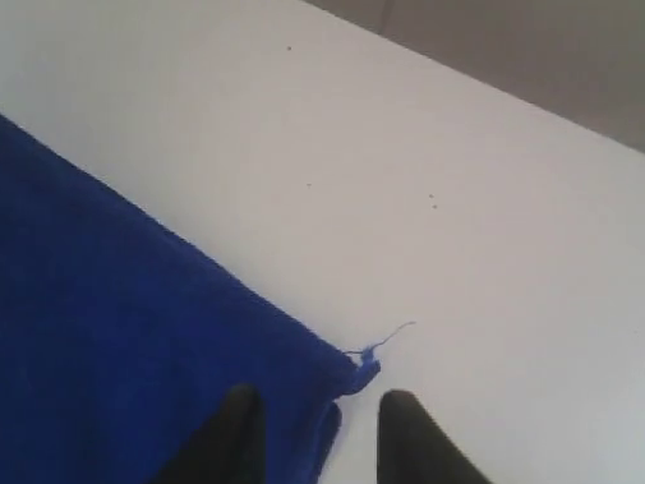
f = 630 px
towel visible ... yes
